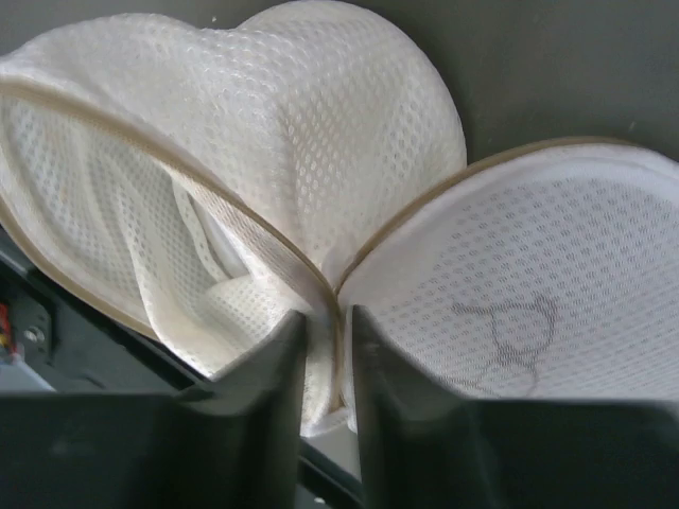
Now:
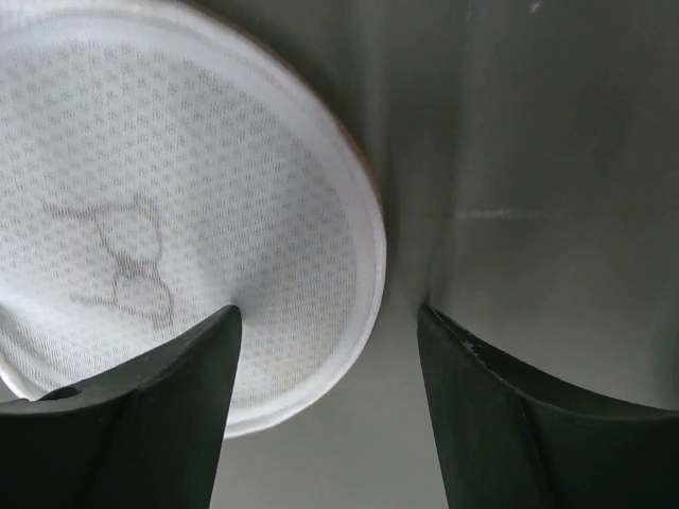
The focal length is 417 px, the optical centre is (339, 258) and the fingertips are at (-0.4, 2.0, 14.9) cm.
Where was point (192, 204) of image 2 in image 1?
[593, 303]
